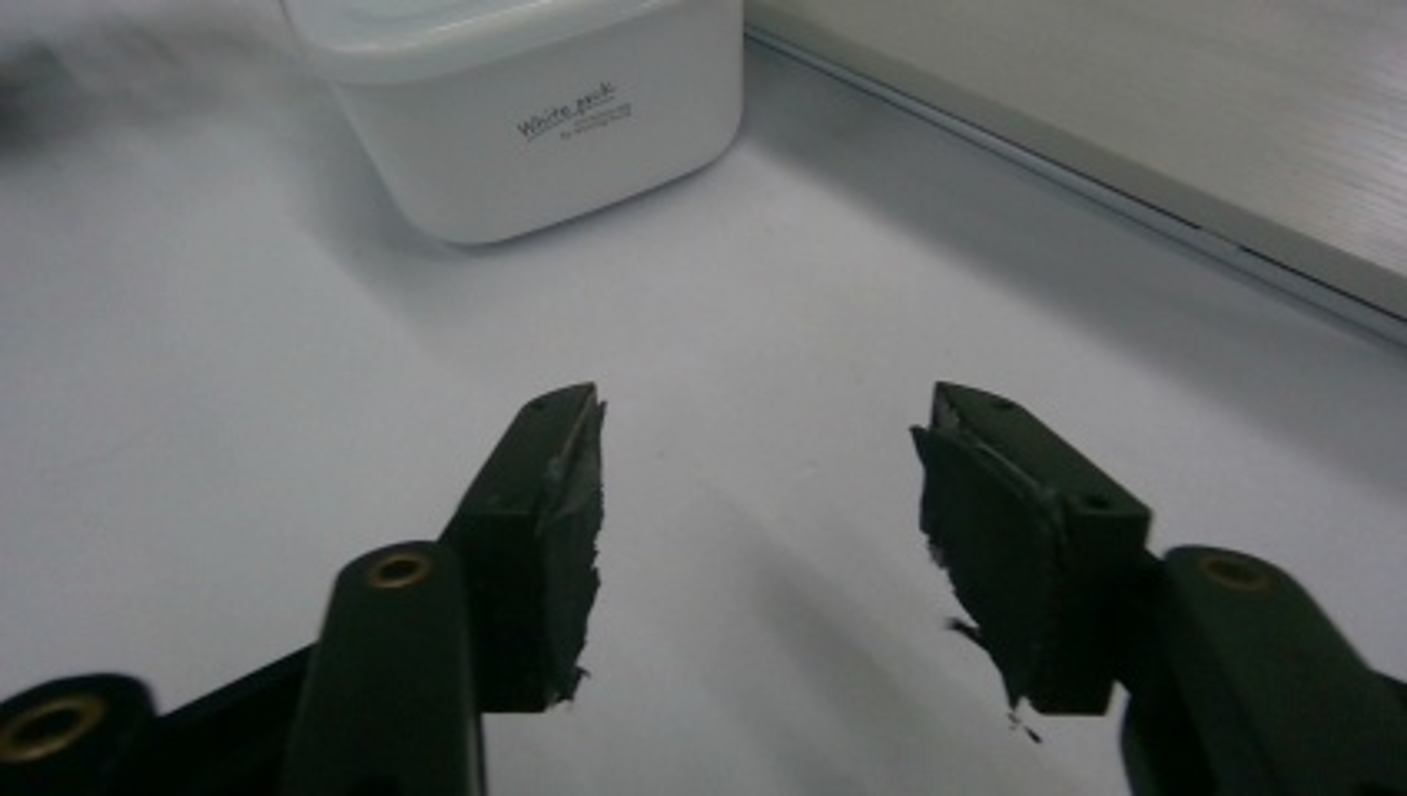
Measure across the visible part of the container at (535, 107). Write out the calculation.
Actual span ≈ 10.2 cm
Opposite edges: (350, 121), (738, 121)
Span in the image = 738 − 350 = 388 px
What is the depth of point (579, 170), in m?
0.192
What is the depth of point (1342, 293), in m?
0.169
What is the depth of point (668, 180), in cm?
21.2
